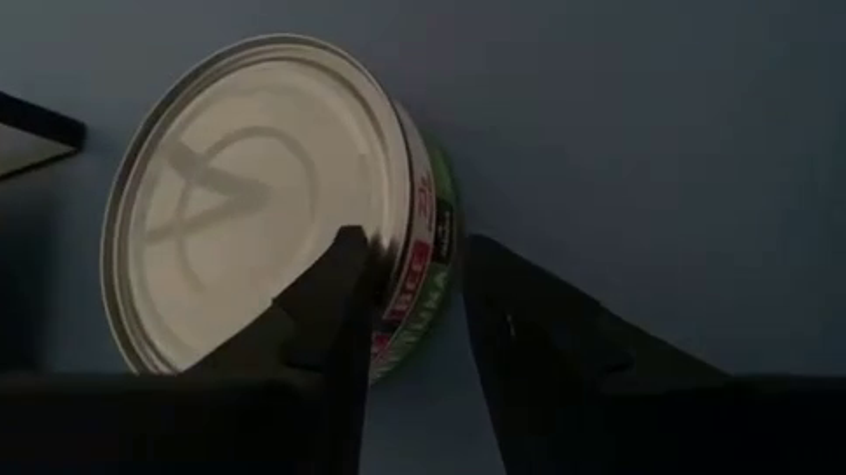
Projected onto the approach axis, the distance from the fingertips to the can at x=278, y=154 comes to 2.2 cm.
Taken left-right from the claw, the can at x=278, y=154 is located 3.1 cm left.
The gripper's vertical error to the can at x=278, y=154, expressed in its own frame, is 1.5 cm up.
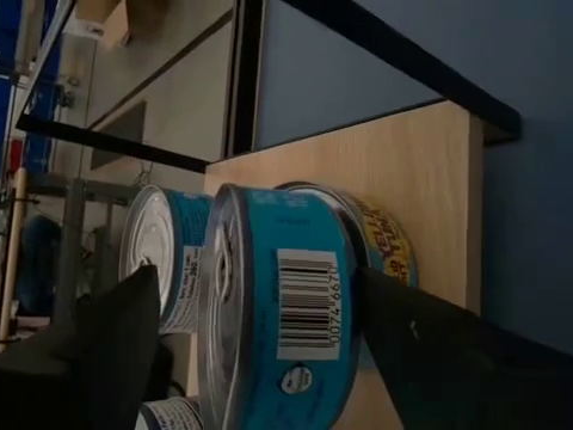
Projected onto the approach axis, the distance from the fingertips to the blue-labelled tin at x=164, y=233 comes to 9.0 cm.
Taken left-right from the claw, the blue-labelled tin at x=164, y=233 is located 4.7 cm left.
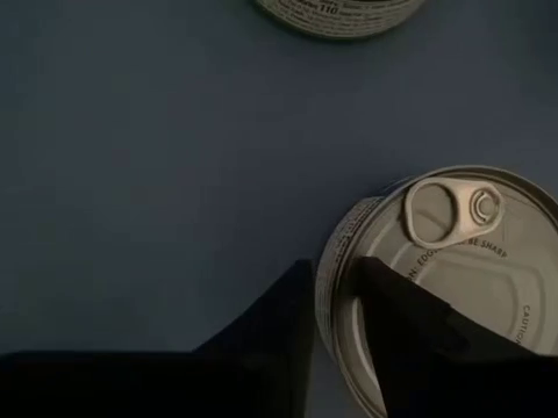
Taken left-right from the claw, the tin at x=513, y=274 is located 5.3 cm right.
